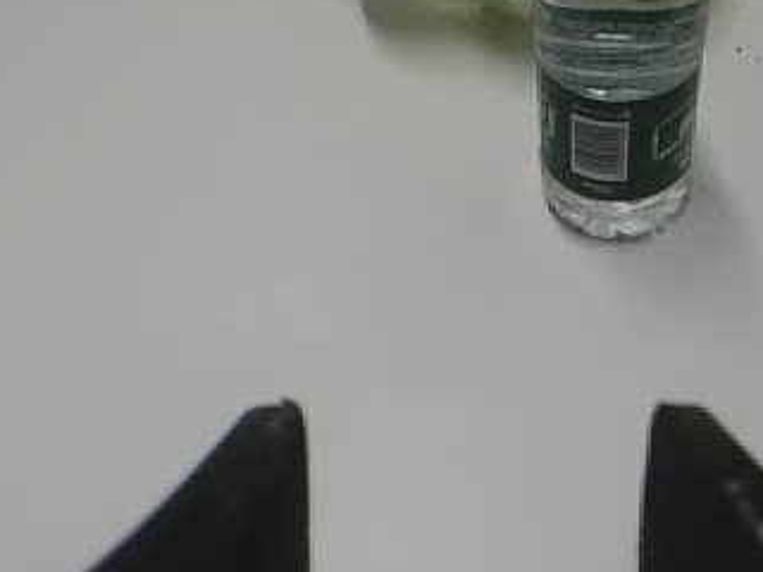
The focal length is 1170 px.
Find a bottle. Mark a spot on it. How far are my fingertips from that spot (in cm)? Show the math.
Where the fingertips would meet: at (474, 516), depth: about 12.0 cm
Bottle: at (618, 51), depth: about 38.0 cm
Ahead = object depth - fingertip depth = 38.0 - 12.0 = 26.0 cm
Right of the fingertips: about 5.3 cm
Down from the fingertips: about -7.4 cm
Distance = sqrt(ahead^2 + right^2 + down^2) = sqrt(26.0^2 + 5.3^2 + (-7.4)^2) = 27.5 cm
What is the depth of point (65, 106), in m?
0.530
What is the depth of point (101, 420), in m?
0.416
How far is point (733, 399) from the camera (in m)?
0.401
